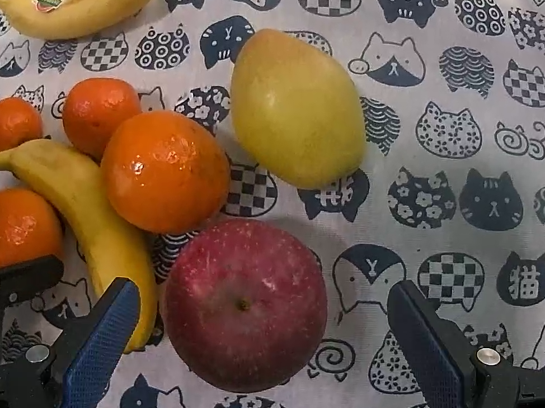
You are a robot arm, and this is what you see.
Is it untrue that the yellowish fruit seen at <297, 117> is not right of the curved yellow banana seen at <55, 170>? Answer: yes
Were the orange seen at <167, 170> and the yellowish fruit seen at <297, 117> swapped, would the camera then see the orange seen at <167, 170> to the right or left of the yellowish fruit seen at <297, 117>? Answer: right
For someone behind the camera facing the same way, is the curved yellow banana on their right-hand side? Answer: no
